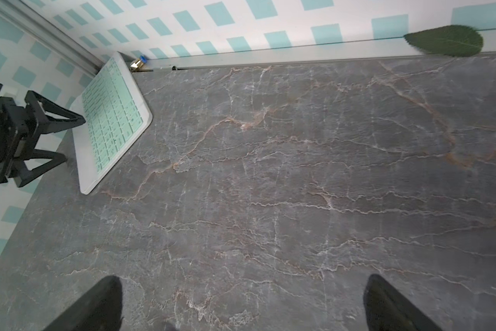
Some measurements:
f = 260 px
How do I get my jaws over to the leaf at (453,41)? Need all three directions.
17.6 centimetres to the right, 6.6 centimetres up and 17.2 centimetres forward.
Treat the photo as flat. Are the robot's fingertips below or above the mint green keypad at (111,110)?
The robot's fingertips appear below the mint green keypad at (111,110) in the photo.
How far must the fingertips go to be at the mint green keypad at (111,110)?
42.5 centimetres away.
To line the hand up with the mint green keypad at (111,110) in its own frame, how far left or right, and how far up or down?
Move the gripper 22.6 centimetres to the left and 5.3 centimetres down.
